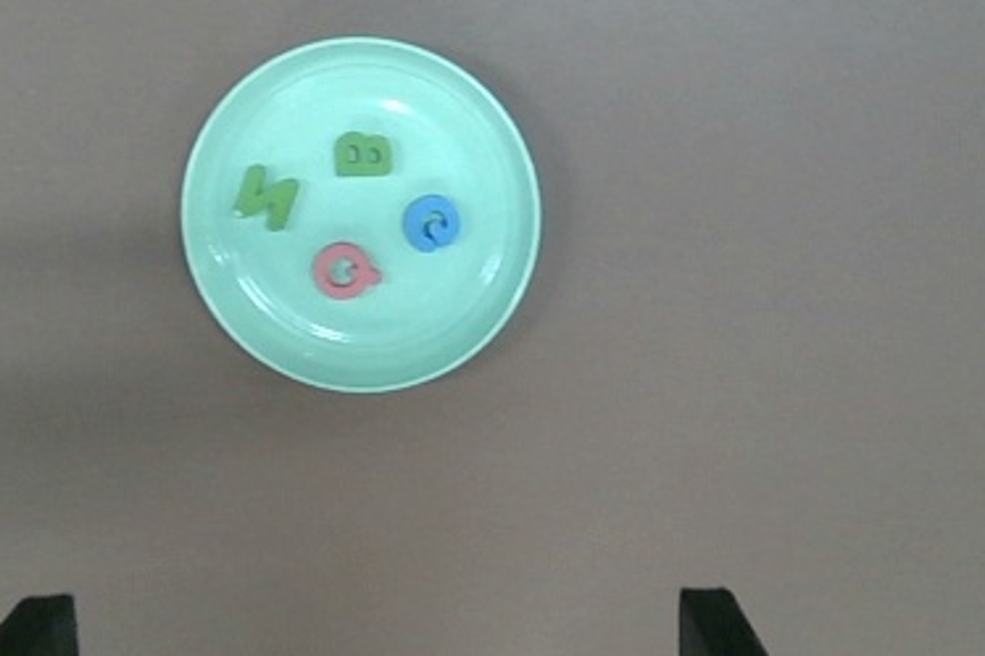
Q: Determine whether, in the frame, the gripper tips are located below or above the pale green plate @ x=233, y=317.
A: below
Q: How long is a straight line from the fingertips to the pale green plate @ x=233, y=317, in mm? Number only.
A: 427
